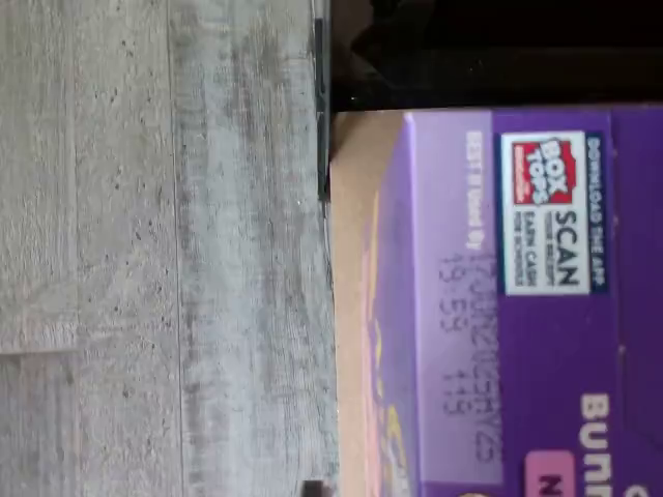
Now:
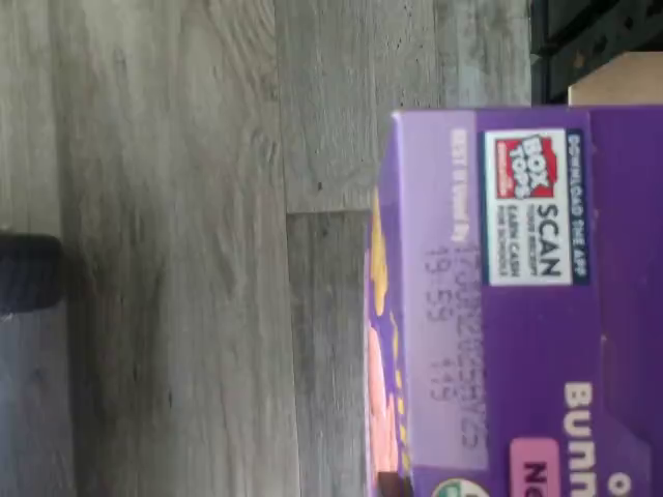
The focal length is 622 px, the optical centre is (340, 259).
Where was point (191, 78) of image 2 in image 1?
out of view
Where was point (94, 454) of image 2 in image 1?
out of view
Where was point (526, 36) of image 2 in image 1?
[311, 85]
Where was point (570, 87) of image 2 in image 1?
[331, 164]
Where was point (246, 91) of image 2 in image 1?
out of view
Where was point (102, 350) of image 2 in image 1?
out of view
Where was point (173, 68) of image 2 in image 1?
out of view
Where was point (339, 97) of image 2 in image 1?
[18, 176]
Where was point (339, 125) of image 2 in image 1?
[16, 219]
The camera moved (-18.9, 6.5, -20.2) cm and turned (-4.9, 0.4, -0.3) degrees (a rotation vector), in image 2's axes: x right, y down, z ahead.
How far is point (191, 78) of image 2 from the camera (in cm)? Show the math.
Match in image 1: out of view, so can't triangulate
Depth ~ 55.4 cm
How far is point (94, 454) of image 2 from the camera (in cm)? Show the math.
Match in image 1: out of view, so can't triangulate
Depth ~ 55.4 cm
